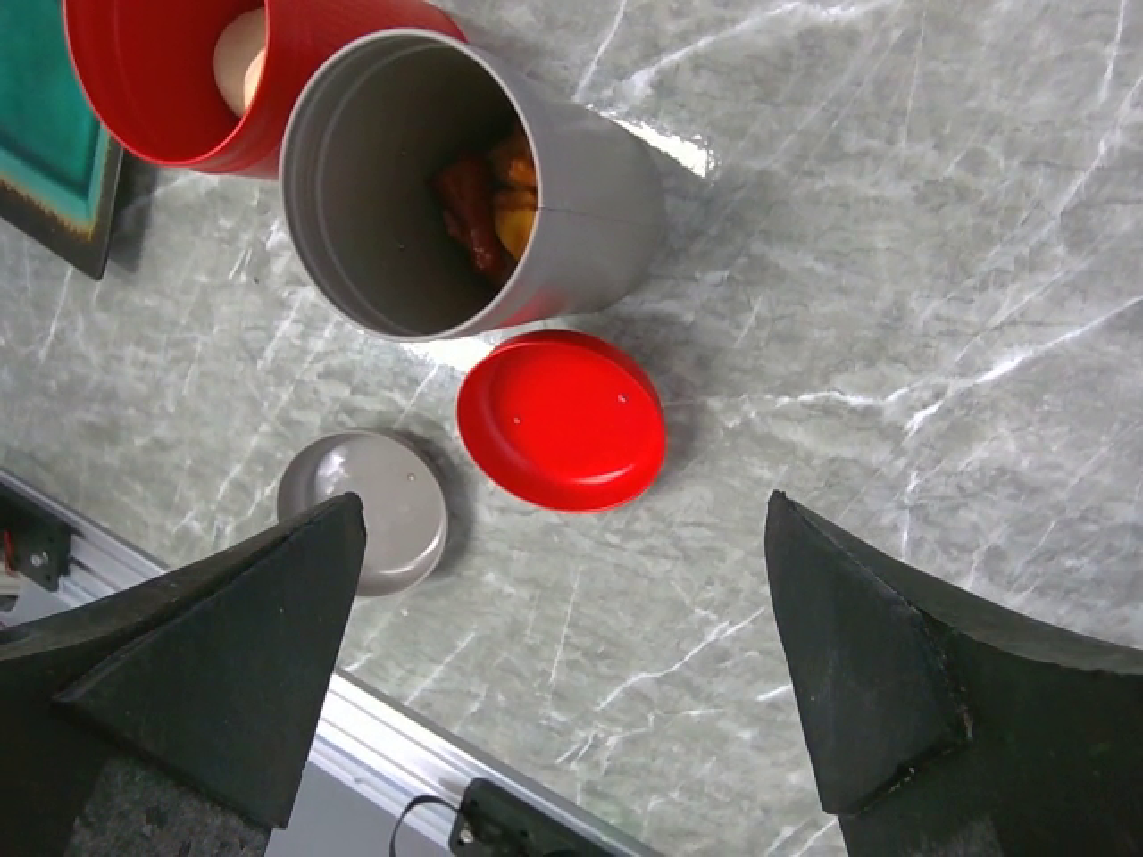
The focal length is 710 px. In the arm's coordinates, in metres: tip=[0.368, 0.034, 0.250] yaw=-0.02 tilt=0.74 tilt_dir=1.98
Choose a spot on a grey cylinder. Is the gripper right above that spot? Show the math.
Grey cylinder: pixel (411, 99)
Where the gripper would land: (742, 368)
Offset right in the picture: about -0.121 m
Offset up in the picture: about 0.119 m
Picture right, in the arm's axes = (cos(yaw), sin(yaw)) = (cos(-0.02), sin(-0.02)) = (1.000, -0.020)
Picture up, in the arm's axes = (-sin(yaw), cos(yaw)) = (0.020, 1.000)
Move = offset right * picture right + offset up * picture up = -0.121 * (1.000, -0.020) + 0.119 * (0.020, 1.000) = (-0.119, 0.121) m
New position = tip + move = (0.368, 0.034) + (-0.119, 0.121) = (0.249, 0.155) m
Length of the move = sqrt((-0.119)^2 + 0.121^2) = 0.170 m
Lined up (within 0.02 m)? 0.170 >= 0.02, so no
